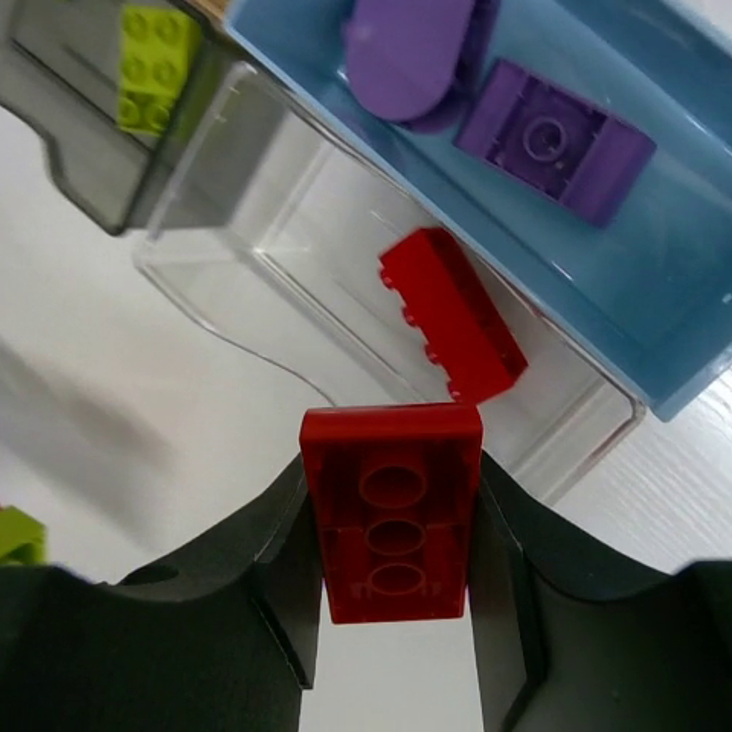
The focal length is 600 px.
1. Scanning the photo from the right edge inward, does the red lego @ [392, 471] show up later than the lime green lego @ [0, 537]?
No
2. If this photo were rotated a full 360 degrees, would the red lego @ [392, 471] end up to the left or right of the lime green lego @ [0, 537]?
Right
